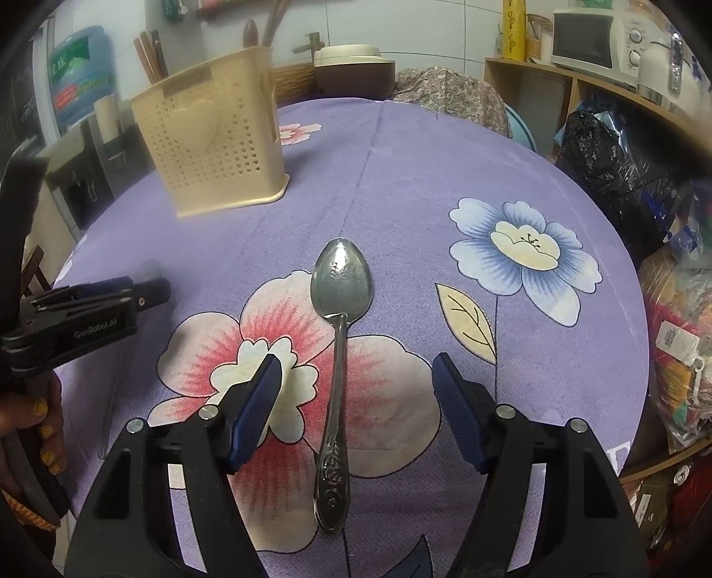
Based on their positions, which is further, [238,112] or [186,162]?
[186,162]

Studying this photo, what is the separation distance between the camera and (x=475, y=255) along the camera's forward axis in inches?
7.25

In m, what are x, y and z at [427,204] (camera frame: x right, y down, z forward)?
(0.063, -0.073, 0.230)

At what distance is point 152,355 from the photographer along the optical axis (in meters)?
0.141

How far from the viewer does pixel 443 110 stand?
626 mm

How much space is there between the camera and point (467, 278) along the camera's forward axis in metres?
0.170

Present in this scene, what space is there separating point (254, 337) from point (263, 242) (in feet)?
0.294

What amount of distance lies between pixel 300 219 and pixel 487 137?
35.5 cm

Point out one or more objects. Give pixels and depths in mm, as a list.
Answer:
- metal spoon (340, 369): 132 mm
- purple floral tablecloth (423, 177): 266 mm

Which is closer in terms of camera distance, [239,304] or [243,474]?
[243,474]

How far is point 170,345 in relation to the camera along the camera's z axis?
0.146 metres

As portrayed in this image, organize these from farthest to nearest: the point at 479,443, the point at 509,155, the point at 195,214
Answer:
the point at 509,155, the point at 195,214, the point at 479,443

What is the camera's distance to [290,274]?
182 millimetres

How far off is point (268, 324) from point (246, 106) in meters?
0.178

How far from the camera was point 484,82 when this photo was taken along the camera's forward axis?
59.4 centimetres

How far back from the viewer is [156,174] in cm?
39.8

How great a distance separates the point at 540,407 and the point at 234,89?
30.2 cm

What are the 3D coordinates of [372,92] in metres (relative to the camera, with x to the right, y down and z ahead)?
(0.045, -0.550, 0.632)
